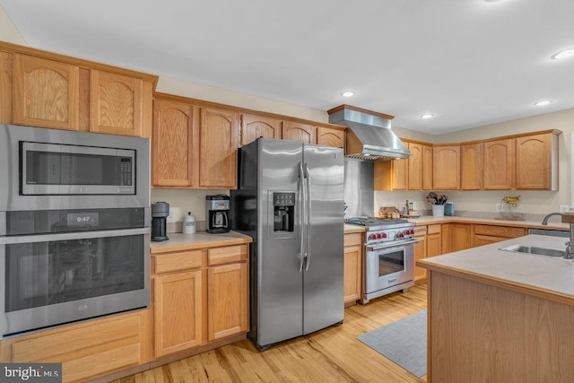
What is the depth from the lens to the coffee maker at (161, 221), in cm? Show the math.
Opposite edges: (160, 201), (160, 241)
True size across the line of sight ≈ 34.1 cm
Size in pixels = 241 − 201 = 40 px
Focal length ≈ 270 px
Depth = focal length × true size ÷ size in pixels = 270 × 34.1 ÷ 40 = 230.2 cm
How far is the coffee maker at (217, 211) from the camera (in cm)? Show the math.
Opposite edges: (217, 194), (217, 233)
True size across the line of sight ≈ 39.1 cm
Size in pixels = 233 − 194 = 39 px
Depth = focal length × true size ÷ size in pixels = 270 × 39.1 ÷ 39 = 270.7 cm
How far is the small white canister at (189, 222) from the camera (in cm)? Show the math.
Opposite edges: (189, 211), (188, 234)
True size across the line of sight ≈ 22.7 cm
Size in pixels = √((189 − 188)² + (234 − 211)²) = 23 px
Depth = focal length × true size ÷ size in pixels = 270 × 22.7 ÷ 23 = 266.5 cm
